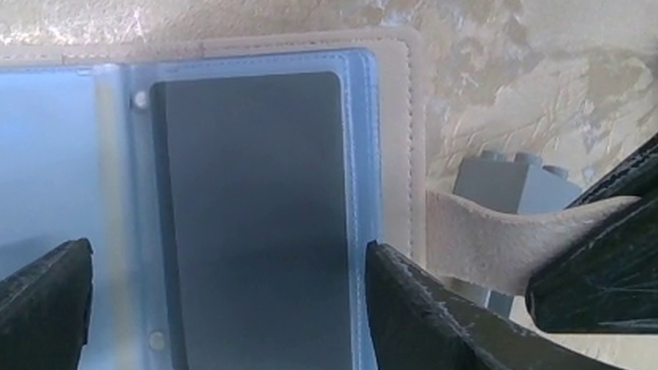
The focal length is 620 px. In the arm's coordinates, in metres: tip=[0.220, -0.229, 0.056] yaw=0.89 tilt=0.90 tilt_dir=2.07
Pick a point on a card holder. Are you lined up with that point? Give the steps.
Card holder: at (215, 177)
Spot straight below the gripper: (194, 243)
Error right in the image: about 0.003 m
Error up in the image: about 0.018 m
Image right, in the arm's axes = (cos(yaw), sin(yaw)) = (cos(0.89), sin(0.89)) = (0.629, 0.777)
Image up, in the arm's axes = (-sin(yaw), cos(yaw)) = (-0.777, 0.629)
Move = error right * image right + error up * image up = 0.003 * (0.629, 0.777) + 0.018 * (-0.777, 0.629) = (-0.012, 0.014) m
New position = tip + move = (0.220, -0.229) + (-0.012, 0.014) = (0.208, -0.215) m
Distance to move = sqrt((-0.012)^2 + 0.014^2) = 0.018 m
Lined up (within 0.02 m)? 0.018 < 0.02, so yes
